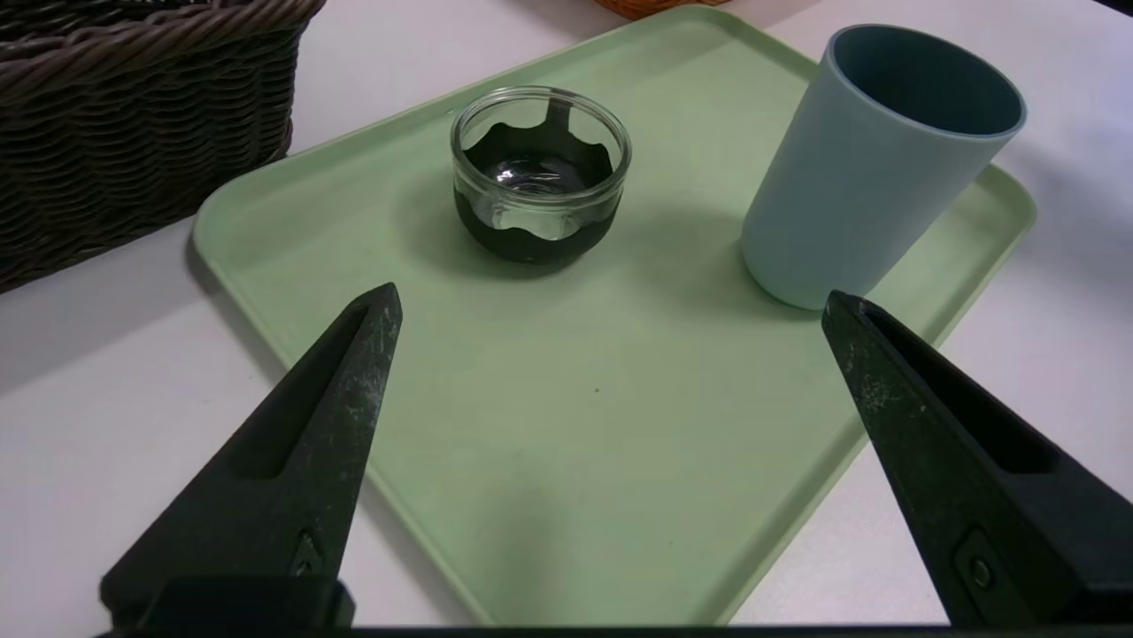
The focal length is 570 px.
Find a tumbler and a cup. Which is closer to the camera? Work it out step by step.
Tumbler: at (867, 168), depth ≈ 20.0 cm
Cup: at (539, 177), depth ≈ 27.7 cm
Comparison: 20.0 < 27.7
Closer to the camera: tumbler
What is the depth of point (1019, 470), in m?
0.079
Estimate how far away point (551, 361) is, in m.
0.236
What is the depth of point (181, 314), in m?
0.231
